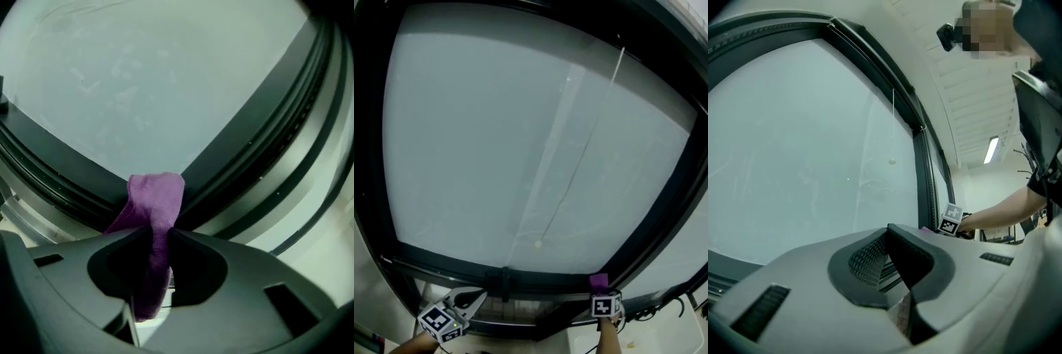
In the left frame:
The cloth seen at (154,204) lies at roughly 0.109 m from the camera.
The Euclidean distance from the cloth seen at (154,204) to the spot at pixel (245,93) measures 0.183 m.
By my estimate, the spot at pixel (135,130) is 0.116 m from the camera.
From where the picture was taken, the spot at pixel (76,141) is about 0.105 m away.
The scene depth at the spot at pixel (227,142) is 0.114 m.
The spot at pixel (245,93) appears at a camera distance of 0.106 m.
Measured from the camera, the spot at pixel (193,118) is 0.120 m away.
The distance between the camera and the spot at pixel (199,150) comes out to 0.144 m.
